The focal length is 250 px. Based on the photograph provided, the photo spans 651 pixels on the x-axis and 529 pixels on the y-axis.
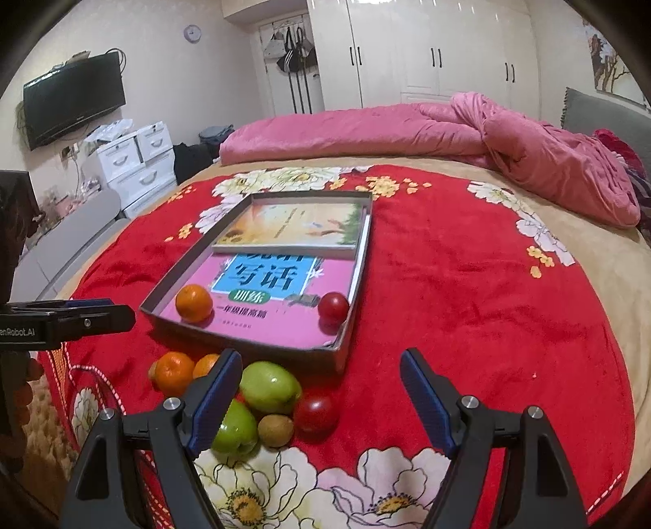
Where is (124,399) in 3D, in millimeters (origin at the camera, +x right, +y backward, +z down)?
(-203, -174, 118)

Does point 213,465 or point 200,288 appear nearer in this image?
point 213,465

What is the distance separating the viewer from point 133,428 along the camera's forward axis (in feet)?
0.181

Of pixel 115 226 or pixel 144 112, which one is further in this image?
pixel 144 112

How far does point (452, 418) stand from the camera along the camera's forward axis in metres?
0.064

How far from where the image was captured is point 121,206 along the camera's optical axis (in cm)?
102.6

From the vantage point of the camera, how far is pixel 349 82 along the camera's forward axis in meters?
1.930

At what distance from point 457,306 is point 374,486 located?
181mm

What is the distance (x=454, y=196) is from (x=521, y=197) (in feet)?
0.727

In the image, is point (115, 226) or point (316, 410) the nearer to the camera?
point (316, 410)

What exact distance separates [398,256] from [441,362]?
14.1 cm

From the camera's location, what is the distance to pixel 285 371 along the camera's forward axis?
17.8 cm

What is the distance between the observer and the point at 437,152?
2.041 feet

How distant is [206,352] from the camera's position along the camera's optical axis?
21.6 cm

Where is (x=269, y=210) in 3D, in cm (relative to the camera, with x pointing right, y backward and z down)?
(-9.2, -40.9, -12.7)

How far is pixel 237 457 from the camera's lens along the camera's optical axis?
0.147 m

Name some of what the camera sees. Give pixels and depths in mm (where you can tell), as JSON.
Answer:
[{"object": "red flowered blanket", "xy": [467, 285], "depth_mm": 236}, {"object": "wall television", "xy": [73, 99]}, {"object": "tomato", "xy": [316, 411], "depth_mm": 153}, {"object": "pink quilt", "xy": [508, 138], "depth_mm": 387}]

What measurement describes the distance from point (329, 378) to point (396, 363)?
5.5 cm
